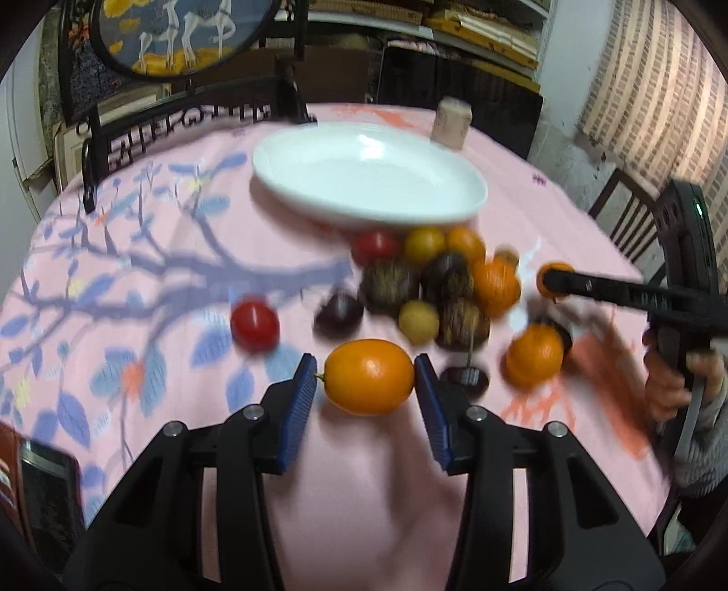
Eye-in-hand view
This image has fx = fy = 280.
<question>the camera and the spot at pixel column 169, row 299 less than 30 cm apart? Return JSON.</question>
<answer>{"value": true}</answer>
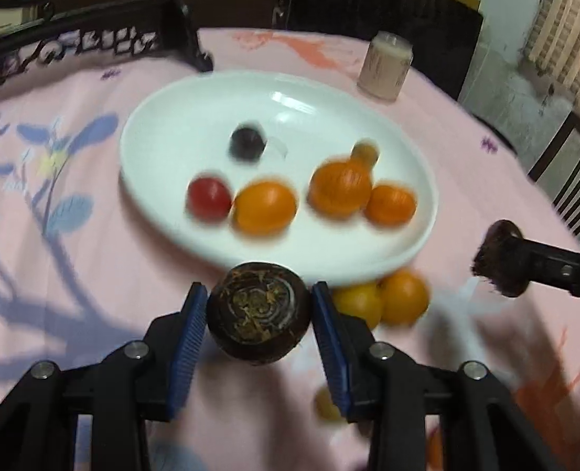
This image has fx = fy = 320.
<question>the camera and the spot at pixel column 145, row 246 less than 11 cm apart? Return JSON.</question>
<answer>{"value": false}</answer>
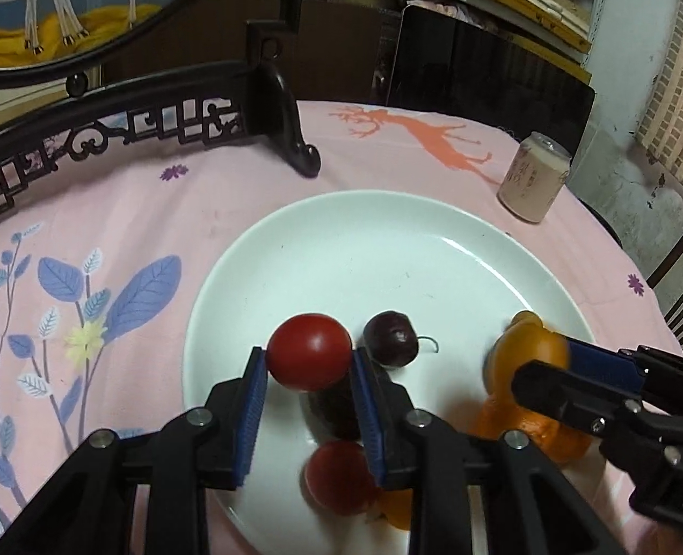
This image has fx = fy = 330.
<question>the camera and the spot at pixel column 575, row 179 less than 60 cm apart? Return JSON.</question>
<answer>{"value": false}</answer>
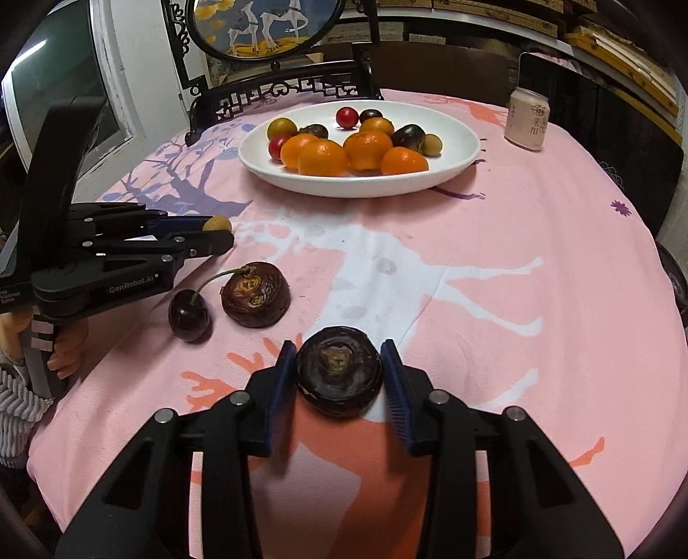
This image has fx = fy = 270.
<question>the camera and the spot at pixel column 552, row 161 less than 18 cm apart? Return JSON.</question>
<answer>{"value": false}</answer>
